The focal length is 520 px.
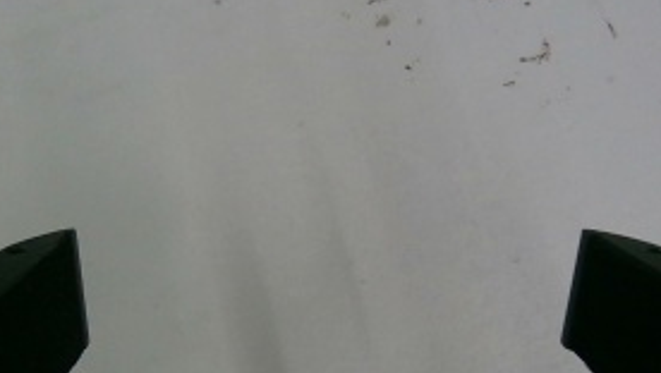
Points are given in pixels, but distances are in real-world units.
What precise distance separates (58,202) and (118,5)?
8.7 centimetres

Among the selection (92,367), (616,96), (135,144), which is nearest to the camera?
(92,367)

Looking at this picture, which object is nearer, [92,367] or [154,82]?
[92,367]

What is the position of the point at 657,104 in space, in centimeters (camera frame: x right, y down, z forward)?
(13.0, -3.3, 22.5)

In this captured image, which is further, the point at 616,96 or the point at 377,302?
the point at 616,96

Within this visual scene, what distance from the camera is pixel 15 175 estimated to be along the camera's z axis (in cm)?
19.3

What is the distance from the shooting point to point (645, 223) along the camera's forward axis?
211 millimetres

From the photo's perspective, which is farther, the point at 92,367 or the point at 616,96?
the point at 616,96

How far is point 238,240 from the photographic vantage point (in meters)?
0.195

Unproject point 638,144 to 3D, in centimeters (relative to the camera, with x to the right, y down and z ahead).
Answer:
(12.0, -1.6, 21.9)

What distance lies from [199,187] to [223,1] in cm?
8.1

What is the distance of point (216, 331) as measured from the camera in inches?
7.30

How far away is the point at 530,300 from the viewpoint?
19.9 cm

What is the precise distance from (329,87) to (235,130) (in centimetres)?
4.2

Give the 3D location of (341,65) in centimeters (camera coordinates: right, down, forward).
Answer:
(0.4, -4.9, 21.7)

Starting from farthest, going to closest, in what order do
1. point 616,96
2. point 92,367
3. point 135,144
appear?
point 616,96 > point 135,144 > point 92,367

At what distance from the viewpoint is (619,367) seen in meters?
0.090

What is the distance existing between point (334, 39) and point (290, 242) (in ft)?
0.284

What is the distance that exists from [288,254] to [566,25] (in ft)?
0.493

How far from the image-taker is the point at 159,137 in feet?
0.663

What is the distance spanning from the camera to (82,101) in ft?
0.666

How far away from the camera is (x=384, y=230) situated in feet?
0.658

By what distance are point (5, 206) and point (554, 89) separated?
0.222 meters
